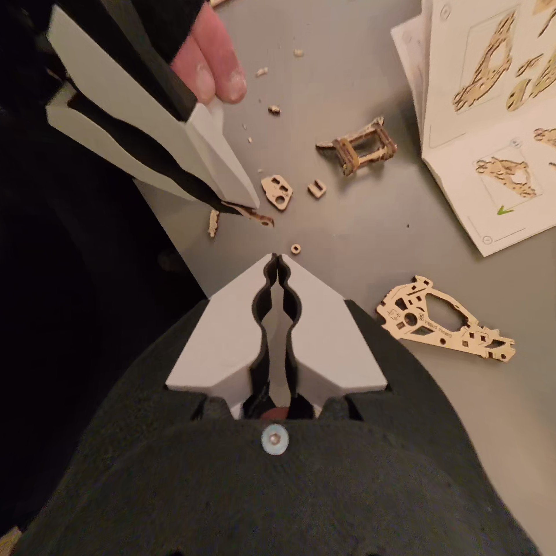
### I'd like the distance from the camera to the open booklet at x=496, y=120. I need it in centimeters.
around 17.8 cm

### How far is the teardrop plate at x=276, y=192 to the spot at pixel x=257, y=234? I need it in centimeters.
around 4.0 cm

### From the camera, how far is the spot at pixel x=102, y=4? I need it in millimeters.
around 63 mm

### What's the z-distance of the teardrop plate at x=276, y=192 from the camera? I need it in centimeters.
around 19.8 cm

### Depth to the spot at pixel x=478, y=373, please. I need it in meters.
around 0.166 m

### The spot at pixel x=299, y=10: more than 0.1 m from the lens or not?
yep

